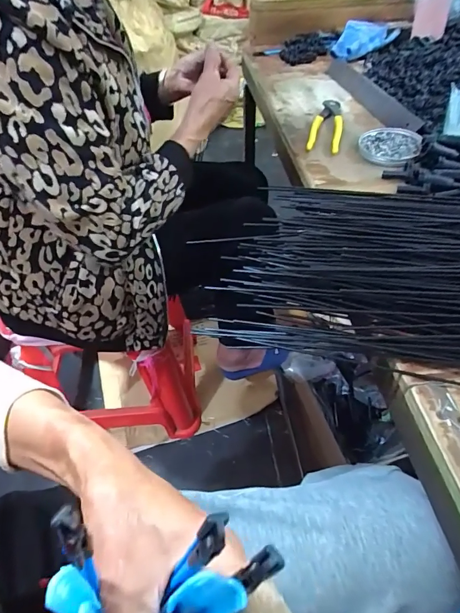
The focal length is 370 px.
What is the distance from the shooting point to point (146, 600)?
0.544 ft

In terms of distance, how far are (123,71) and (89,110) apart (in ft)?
0.387

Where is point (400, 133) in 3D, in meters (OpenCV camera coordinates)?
(0.257, -0.261, 0.564)

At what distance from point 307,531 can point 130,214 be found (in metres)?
0.402

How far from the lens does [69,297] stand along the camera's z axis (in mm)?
594

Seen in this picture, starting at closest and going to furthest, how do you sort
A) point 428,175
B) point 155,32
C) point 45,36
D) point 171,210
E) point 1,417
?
point 1,417 < point 45,36 < point 428,175 < point 171,210 < point 155,32

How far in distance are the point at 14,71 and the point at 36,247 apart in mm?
248

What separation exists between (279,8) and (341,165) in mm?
533

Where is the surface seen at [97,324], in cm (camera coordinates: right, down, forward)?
(-22.7, 3.1, 64.0)

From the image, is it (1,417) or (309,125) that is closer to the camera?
(1,417)

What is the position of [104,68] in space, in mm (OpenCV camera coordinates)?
(-155, -294, 461)

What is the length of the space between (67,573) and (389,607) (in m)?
0.263

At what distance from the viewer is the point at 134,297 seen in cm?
63.6

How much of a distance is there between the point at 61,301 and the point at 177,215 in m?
0.275

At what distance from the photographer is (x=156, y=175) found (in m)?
0.514

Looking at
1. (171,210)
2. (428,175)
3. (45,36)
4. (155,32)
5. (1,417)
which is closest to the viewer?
(1,417)

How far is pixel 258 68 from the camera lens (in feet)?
2.603

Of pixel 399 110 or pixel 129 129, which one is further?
pixel 399 110

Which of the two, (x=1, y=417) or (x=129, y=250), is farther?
(x=129, y=250)

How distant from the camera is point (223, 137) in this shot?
80.98 inches

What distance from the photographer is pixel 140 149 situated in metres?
0.546

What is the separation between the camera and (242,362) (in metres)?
0.939

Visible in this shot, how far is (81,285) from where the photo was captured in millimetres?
587
